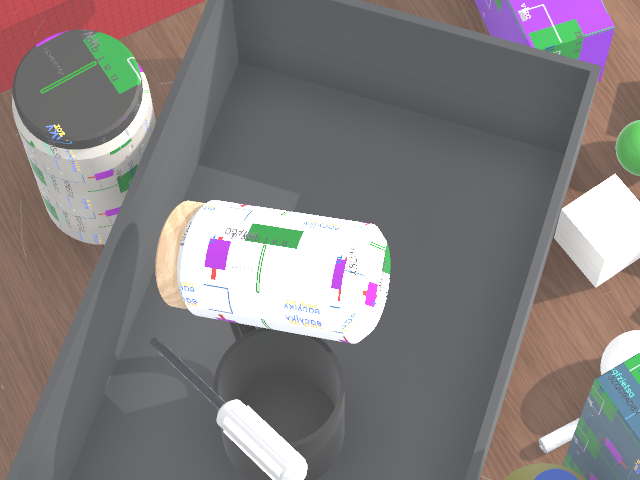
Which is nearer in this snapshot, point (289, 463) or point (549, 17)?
point (289, 463)

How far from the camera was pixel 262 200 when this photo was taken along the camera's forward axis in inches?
47.56

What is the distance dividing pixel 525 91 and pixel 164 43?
0.277 m

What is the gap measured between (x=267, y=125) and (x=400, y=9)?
13.9 centimetres

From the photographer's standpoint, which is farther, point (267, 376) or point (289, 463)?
point (267, 376)

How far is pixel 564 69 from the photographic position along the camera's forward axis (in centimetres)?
112.2

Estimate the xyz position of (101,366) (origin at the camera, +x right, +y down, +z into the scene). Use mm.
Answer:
(-142, 82, 1121)

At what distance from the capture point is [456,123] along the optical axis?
4.041 feet

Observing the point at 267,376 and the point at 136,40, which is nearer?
the point at 267,376

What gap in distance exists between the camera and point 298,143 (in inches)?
48.29

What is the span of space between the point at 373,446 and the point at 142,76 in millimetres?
284

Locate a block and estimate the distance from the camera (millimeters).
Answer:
(601,230), 1147 millimeters

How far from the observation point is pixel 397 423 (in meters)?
1.138

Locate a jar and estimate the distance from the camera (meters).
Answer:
(274, 269), 1.023 meters

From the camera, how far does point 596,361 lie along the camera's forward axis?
1.157 m

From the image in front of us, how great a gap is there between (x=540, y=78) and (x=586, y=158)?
0.104 metres

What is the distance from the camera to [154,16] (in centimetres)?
173.9

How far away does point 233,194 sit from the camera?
3.971ft

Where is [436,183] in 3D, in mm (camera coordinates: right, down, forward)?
(82, -40, 1212)
